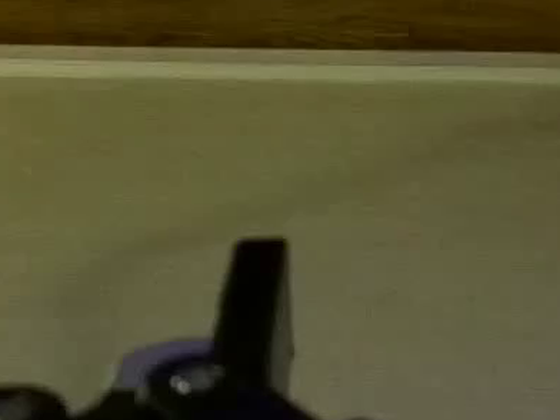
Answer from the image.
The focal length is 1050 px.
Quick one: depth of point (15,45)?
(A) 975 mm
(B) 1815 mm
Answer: B
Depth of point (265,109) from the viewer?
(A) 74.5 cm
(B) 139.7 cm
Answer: B
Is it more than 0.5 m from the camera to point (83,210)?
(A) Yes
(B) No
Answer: A
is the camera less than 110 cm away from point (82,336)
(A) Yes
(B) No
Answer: A
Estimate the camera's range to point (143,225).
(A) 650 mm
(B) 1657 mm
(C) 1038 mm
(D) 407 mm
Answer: C
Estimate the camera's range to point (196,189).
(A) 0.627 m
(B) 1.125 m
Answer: B
